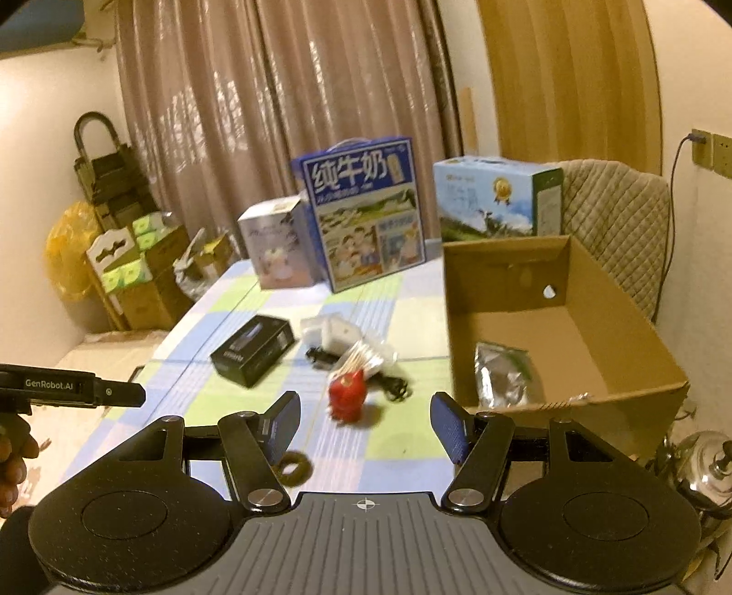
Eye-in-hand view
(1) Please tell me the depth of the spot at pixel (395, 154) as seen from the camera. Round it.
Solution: 24 inches
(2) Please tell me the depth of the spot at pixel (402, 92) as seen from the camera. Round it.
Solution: 51 inches
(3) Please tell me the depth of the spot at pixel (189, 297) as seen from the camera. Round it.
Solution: 51 inches
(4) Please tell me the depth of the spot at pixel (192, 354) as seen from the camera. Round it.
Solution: 24 inches
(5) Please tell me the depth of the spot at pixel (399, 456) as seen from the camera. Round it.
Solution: 14 inches
